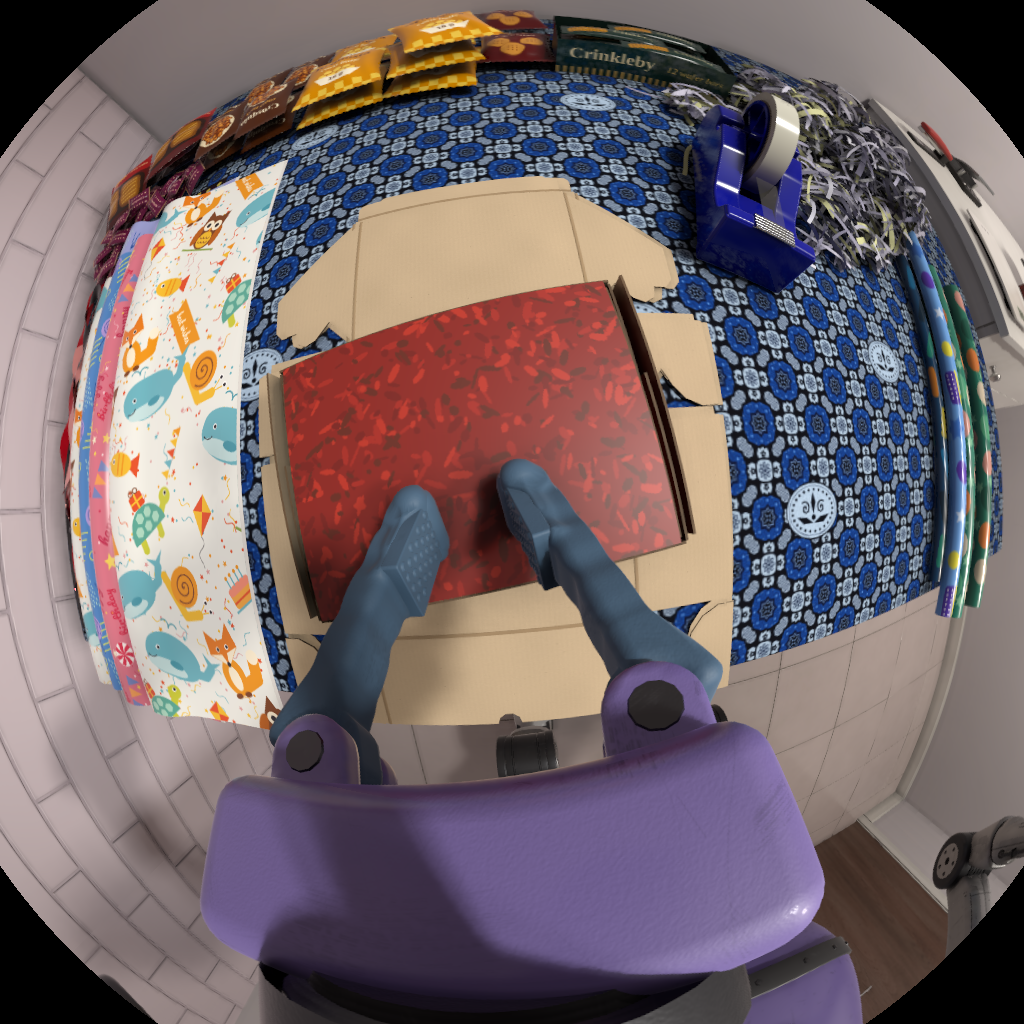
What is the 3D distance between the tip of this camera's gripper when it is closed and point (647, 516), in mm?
68

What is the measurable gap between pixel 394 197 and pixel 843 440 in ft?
1.335

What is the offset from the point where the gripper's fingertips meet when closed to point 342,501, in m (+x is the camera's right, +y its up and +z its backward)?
(-0.056, 0.003, -0.010)

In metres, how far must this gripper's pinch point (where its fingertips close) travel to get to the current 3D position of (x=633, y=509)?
0.062

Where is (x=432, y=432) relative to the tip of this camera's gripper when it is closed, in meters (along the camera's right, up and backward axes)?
(-0.017, 0.030, -0.009)

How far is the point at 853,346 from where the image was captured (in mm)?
209

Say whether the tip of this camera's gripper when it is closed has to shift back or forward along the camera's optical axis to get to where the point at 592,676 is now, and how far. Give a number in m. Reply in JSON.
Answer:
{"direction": "forward", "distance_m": 0.085}

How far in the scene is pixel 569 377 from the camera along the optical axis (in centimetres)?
14.3

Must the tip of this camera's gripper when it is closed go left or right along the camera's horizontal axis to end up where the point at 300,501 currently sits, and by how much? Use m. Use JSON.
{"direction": "left", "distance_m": 0.078}

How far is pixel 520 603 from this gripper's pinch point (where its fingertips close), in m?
0.103

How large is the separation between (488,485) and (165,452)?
11.98 inches

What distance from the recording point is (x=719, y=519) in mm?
214

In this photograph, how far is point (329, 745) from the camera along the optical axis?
0.054 meters

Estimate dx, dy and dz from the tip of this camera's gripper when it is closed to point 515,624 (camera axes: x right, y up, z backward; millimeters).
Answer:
(17, -69, -85)

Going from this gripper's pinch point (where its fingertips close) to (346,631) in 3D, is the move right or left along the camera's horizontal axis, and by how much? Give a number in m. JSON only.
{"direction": "left", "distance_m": 0.026}

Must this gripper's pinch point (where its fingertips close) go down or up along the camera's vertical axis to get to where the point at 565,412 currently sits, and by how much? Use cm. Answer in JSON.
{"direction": "up", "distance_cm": 3.8}

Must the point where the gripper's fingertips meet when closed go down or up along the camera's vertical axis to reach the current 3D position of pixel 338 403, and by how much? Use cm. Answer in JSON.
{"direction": "up", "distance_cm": 4.6}

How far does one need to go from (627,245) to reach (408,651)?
0.314 m

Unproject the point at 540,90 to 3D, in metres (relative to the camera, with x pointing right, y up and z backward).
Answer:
(0.029, 0.433, -0.207)

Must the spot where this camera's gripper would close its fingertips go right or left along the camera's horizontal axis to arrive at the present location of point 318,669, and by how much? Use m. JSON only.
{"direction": "left", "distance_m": 0.030}
